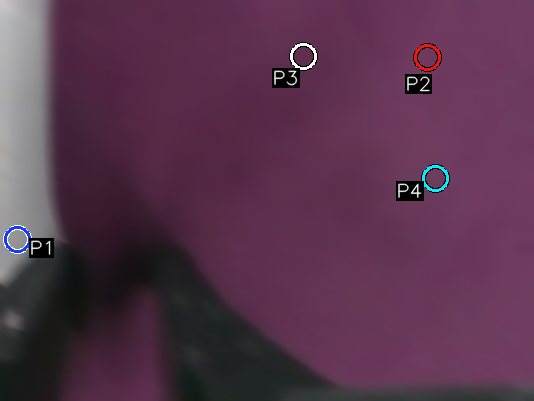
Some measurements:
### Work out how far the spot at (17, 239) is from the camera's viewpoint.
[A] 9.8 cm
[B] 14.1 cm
B

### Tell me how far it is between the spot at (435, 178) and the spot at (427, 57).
2.4 cm

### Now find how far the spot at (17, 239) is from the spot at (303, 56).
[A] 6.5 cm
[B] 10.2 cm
A

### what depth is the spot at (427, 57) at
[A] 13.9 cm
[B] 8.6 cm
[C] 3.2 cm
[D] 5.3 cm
A

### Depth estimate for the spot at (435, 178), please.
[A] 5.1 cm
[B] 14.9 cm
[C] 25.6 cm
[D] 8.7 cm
B

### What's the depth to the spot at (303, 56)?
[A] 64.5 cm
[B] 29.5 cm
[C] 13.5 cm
C

